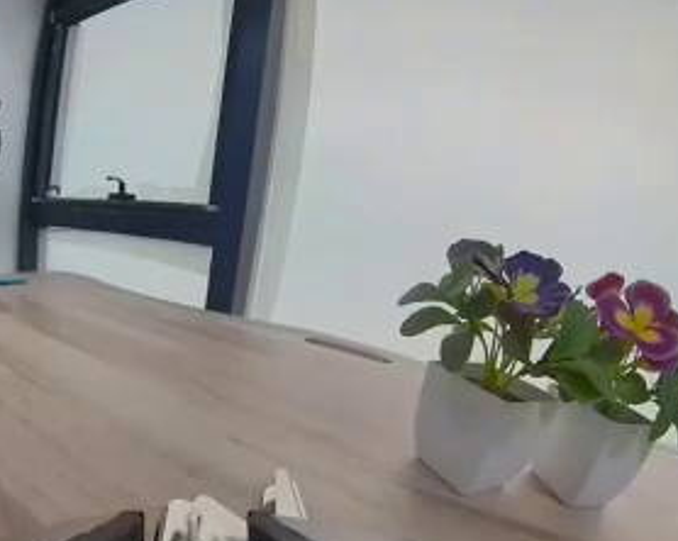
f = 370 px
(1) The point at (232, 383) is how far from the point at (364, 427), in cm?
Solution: About 11.6 centimeters apart.
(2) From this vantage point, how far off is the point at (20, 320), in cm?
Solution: About 30.9 centimeters.
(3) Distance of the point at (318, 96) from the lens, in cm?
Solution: Around 91.9 centimeters.
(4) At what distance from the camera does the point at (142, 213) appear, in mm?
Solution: Maybe 967 millimeters.
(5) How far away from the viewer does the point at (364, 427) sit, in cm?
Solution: Its depth is about 28.2 centimeters.
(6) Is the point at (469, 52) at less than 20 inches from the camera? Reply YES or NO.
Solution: NO.
